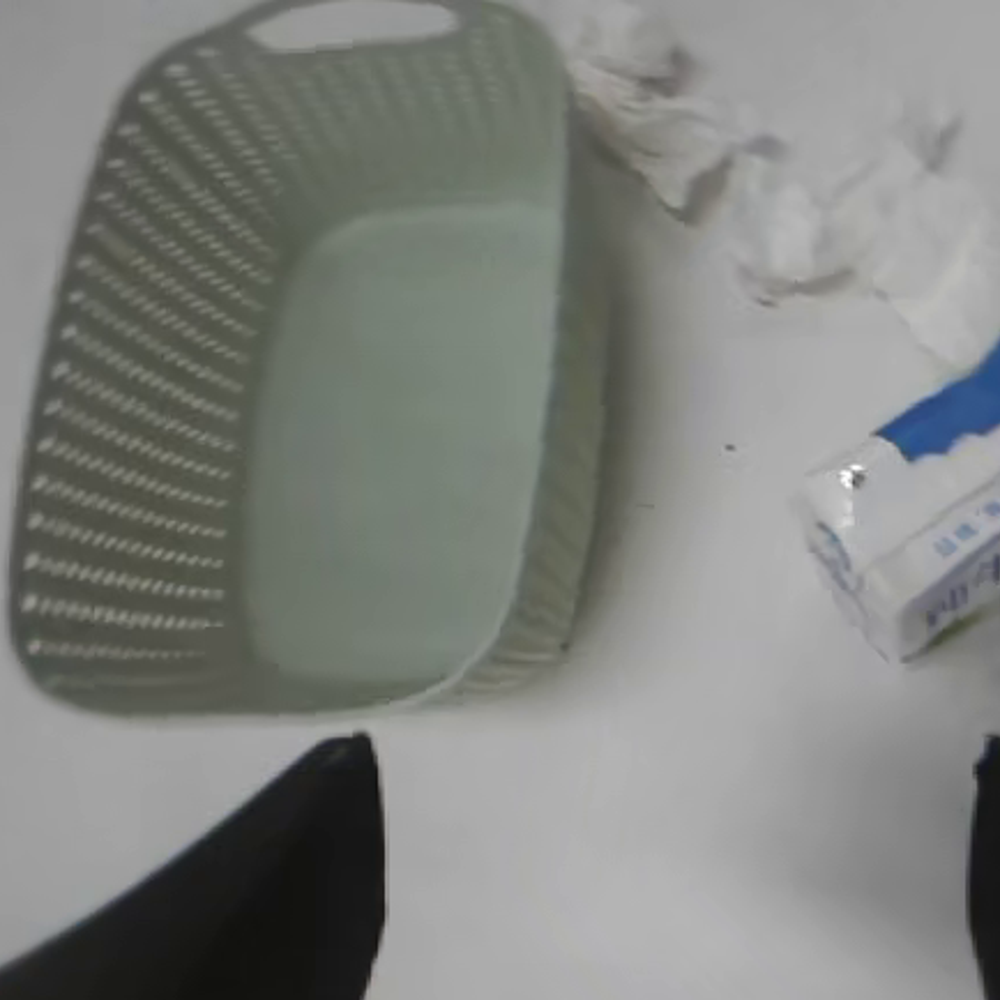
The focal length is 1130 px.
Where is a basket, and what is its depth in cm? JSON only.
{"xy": [300, 367], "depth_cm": 41.6}
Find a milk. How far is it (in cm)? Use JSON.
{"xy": [964, 519], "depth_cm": 25.1}
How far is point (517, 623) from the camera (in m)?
0.286
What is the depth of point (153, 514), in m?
0.369
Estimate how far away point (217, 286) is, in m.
0.404
